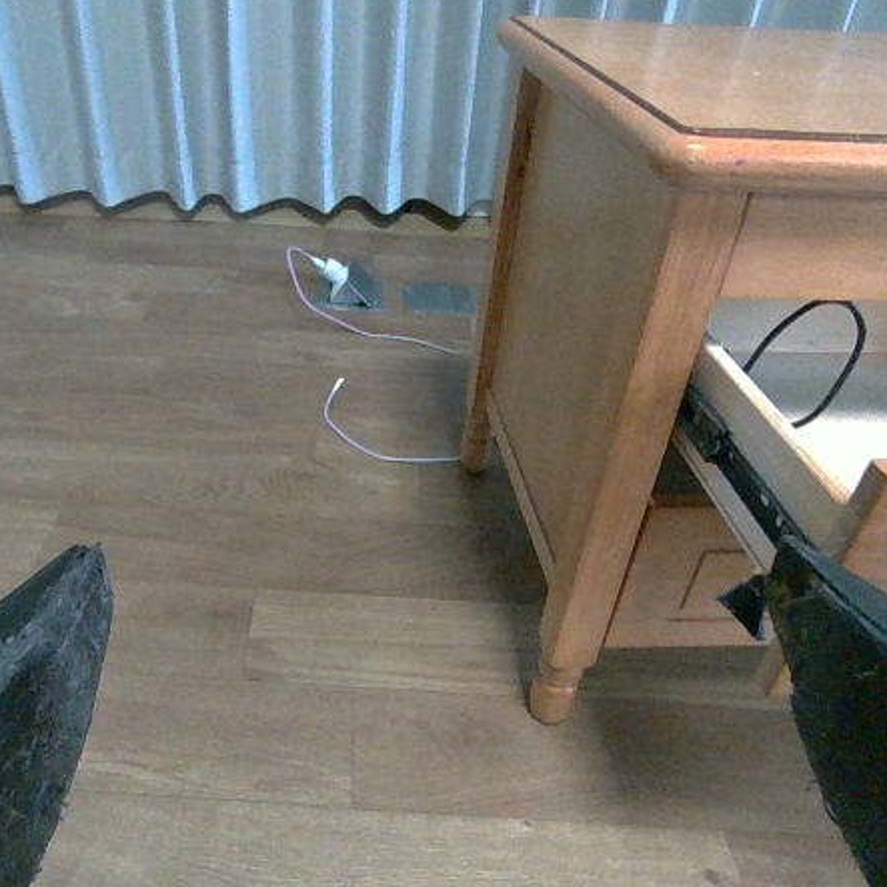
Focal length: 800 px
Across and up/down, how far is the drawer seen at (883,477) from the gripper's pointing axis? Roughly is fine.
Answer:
It's 21cm right and 11cm down in the gripper's frame.
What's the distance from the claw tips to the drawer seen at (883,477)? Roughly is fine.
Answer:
30cm in a straight line.
